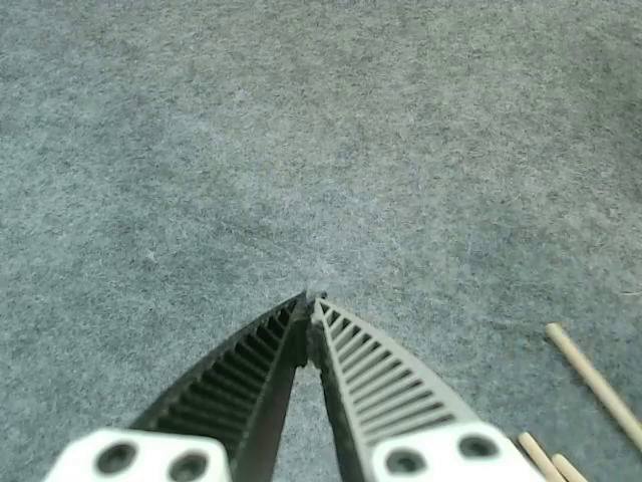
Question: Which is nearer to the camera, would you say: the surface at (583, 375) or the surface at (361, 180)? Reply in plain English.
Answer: The surface at (583, 375), it seems.

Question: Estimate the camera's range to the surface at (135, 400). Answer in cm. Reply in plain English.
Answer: The camera is 19.8 cm from the surface at (135, 400).

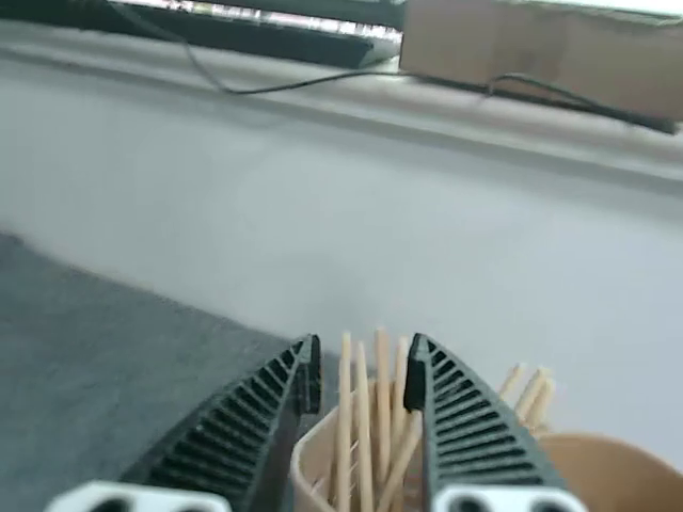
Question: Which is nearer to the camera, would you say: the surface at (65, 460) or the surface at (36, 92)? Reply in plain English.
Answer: The surface at (65, 460), it seems.

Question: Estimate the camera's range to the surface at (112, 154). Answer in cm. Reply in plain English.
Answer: The camera is 47.1 cm from the surface at (112, 154).

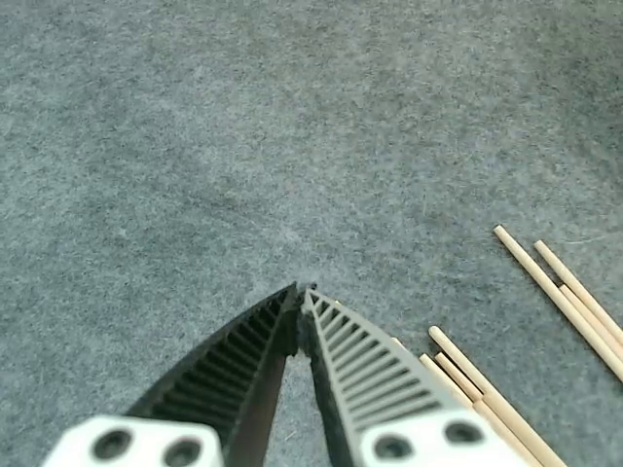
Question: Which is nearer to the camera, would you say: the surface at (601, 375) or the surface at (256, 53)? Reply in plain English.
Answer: The surface at (601, 375), it seems.

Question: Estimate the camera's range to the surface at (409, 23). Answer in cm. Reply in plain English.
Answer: The camera is 28.1 cm from the surface at (409, 23).

